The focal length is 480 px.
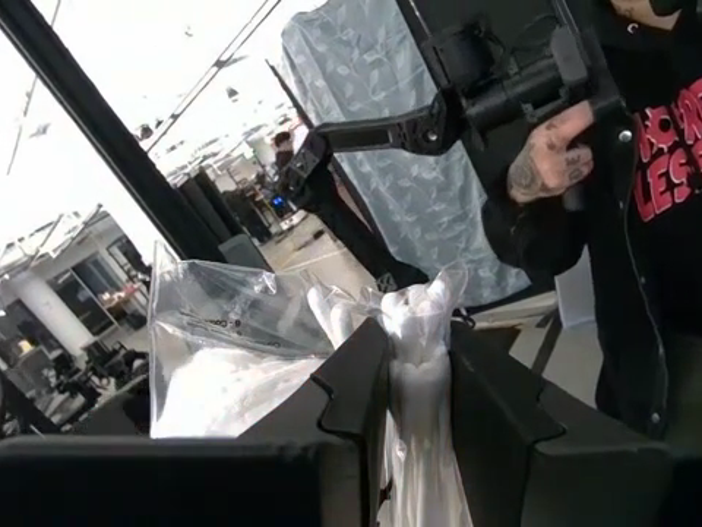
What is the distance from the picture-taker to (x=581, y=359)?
1.910 metres

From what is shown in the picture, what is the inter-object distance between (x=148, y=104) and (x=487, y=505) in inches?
153.85

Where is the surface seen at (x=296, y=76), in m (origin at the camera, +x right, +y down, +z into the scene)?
(-0.259, -0.890, 2.277)

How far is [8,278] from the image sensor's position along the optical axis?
10.140ft

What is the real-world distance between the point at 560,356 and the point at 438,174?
1062mm

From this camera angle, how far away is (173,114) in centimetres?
355.4

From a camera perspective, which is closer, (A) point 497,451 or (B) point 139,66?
(A) point 497,451

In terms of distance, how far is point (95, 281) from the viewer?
130.16 inches

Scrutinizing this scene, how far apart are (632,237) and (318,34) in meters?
2.010

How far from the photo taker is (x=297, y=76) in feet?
7.474

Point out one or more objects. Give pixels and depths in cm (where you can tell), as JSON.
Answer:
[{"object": "person", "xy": [692, 191], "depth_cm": 43.3}, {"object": "clear sachet", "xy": [416, 384]}]

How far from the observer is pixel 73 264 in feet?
10.691

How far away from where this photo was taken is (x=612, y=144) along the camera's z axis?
17.38 inches

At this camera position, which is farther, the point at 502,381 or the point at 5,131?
the point at 5,131

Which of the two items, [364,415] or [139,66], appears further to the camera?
[139,66]

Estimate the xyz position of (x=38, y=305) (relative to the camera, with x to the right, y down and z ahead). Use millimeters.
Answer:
(-1994, 268, 3093)

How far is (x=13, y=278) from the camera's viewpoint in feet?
10.160

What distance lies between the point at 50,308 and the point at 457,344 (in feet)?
11.841
